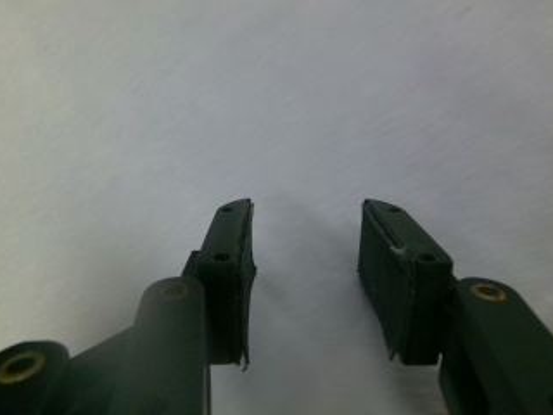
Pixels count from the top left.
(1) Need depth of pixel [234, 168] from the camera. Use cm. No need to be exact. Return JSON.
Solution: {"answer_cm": 17}
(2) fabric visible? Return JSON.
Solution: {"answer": true}
